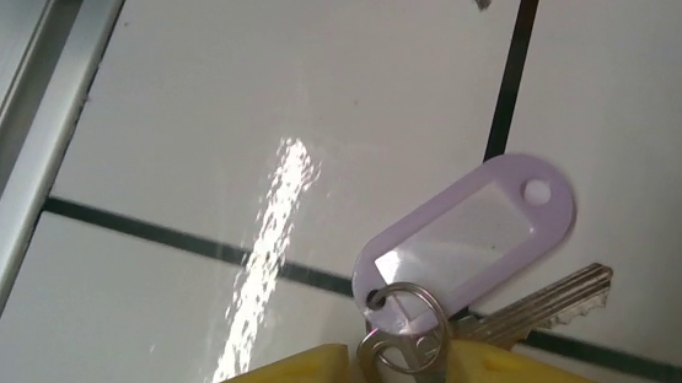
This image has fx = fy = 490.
If the photo is rotated 90 degrees clockwise, which ends up farther right: the key @ (570, 297) or the lilac tag @ (508, 211)?
[A] the lilac tag
[B] the key
Answer: A
To move the key @ (570, 297) closer to the middle of the picture, which way would it have to go, left or right?
[A] left
[B] right
Answer: A
